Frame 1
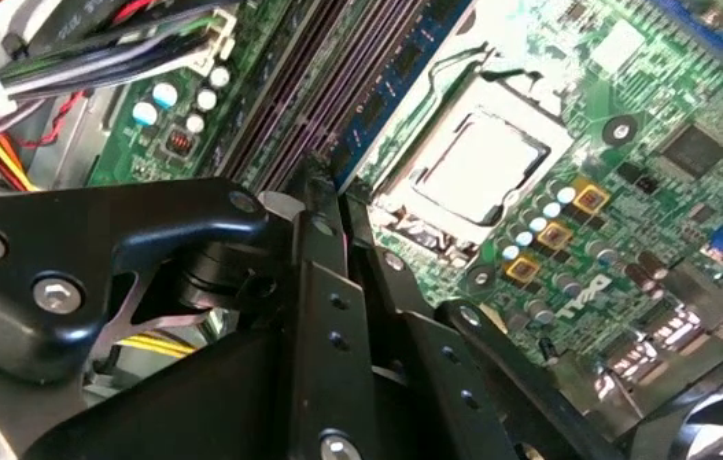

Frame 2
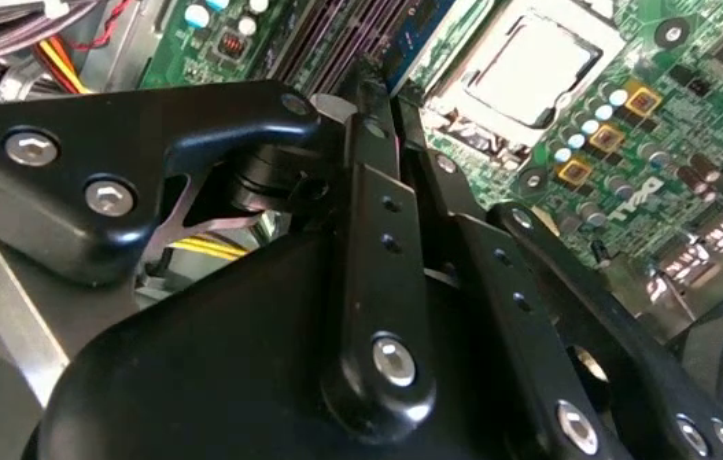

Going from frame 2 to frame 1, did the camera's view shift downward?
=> no
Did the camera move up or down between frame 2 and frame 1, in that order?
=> up
